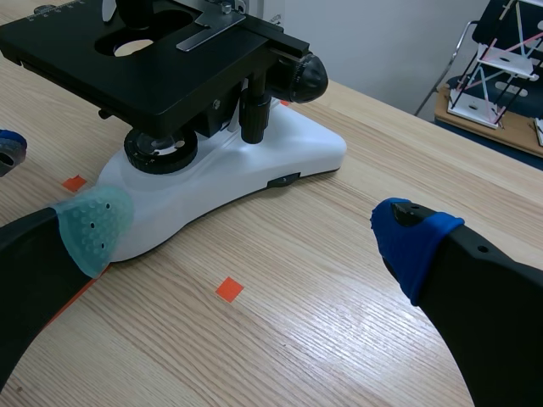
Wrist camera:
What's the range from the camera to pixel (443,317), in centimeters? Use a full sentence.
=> In this image, the depth of pixel (443,317) is roughly 8.8 centimeters.
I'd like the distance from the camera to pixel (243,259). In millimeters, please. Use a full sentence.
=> The range from the camera to pixel (243,259) is 333 millimeters.
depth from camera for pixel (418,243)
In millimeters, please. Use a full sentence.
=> Measured from the camera, pixel (418,243) is 95 millimeters away.
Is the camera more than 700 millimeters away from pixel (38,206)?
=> no
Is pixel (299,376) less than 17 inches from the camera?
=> yes
